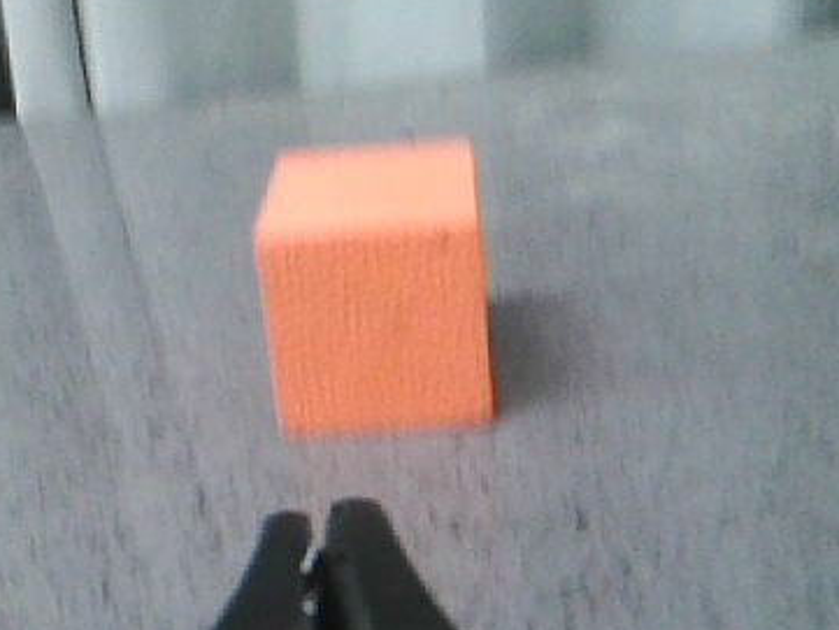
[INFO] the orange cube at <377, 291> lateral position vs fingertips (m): right by 0.011
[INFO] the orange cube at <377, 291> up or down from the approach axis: down
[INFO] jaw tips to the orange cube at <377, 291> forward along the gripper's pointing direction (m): 0.183
